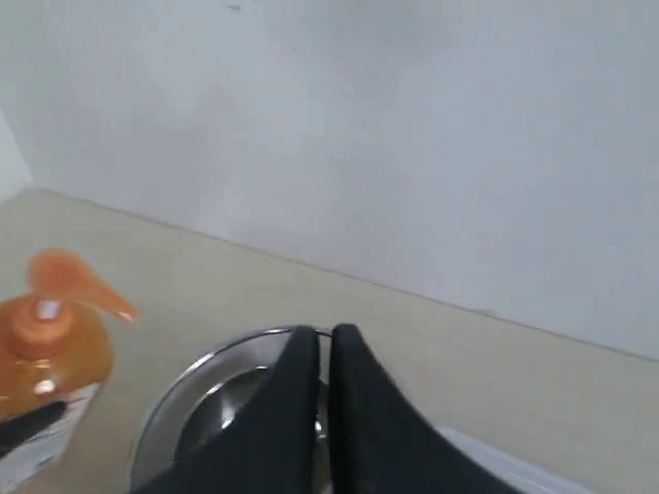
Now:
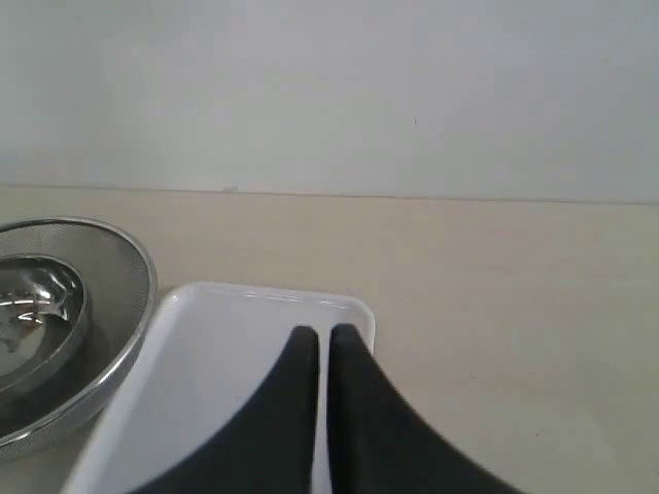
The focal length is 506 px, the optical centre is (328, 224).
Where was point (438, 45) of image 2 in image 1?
out of view
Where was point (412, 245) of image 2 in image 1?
out of view
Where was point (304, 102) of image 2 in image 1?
[612, 237]
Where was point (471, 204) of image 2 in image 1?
out of view
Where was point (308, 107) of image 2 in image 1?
[616, 243]
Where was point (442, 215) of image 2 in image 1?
out of view
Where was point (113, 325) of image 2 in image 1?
hidden
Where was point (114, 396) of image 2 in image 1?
out of view
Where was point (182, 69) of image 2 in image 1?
[476, 184]
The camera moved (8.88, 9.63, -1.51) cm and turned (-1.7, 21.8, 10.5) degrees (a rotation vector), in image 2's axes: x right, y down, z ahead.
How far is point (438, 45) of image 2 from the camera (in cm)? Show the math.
In image 1: out of view, so can't triangulate
Depth ≈ 48.3 cm
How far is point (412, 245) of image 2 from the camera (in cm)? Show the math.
In image 1: out of view, so can't triangulate
Depth ≈ 55.3 cm
